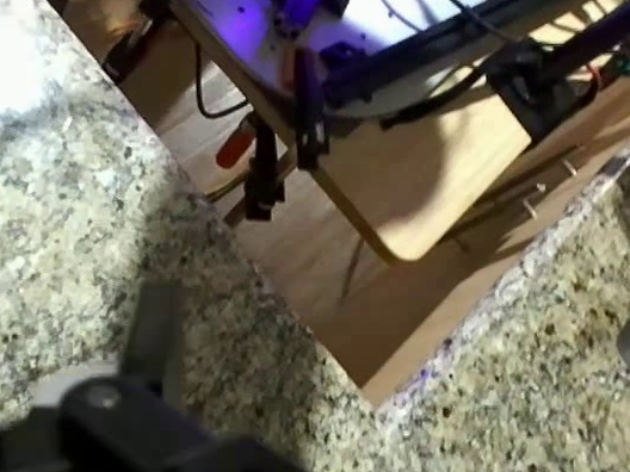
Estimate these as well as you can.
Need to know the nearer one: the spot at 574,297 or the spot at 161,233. The spot at 161,233.
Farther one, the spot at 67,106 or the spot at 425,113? The spot at 425,113.
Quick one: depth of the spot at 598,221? 64.6 cm.
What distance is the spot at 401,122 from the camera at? 65.4 cm.
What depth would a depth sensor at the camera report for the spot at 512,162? 70.9 cm.
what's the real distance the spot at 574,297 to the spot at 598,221 6.8 cm.
